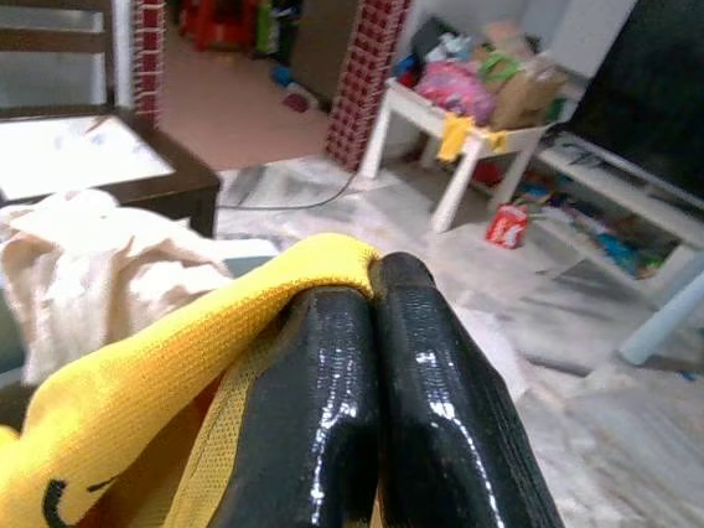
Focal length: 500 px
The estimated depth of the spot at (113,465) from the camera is 9.1 centimetres.
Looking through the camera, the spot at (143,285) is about 35.9 centimetres away.
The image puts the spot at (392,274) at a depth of 8.2 centimetres.
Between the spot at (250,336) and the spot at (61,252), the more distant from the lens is the spot at (61,252).
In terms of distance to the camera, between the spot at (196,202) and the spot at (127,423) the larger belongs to the spot at (196,202).
